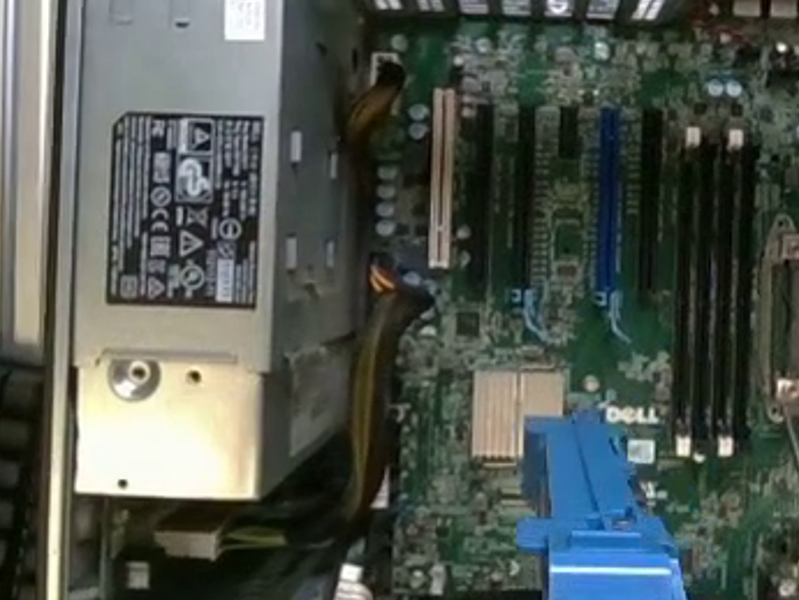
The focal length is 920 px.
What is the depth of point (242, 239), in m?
0.305
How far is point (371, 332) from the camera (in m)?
0.370
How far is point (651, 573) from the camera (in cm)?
11.2
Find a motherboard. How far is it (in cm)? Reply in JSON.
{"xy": [702, 232], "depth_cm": 45.4}
